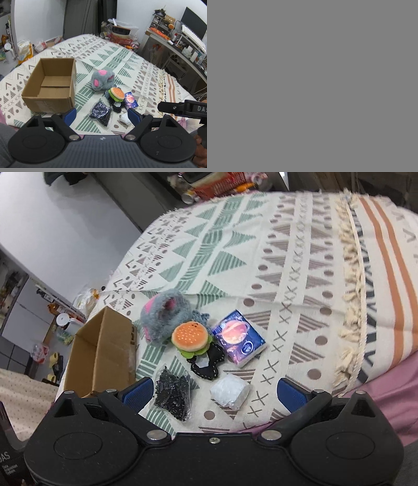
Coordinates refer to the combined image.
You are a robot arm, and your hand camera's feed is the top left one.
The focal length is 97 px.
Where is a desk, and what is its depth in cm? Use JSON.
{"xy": [181, 55], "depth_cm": 52.5}
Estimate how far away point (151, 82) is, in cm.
52.6
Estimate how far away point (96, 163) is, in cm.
3.8
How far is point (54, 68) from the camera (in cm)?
37.6
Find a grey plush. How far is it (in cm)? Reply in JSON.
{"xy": [102, 81], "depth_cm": 34.4}
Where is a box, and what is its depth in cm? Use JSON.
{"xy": [51, 85], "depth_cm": 36.0}
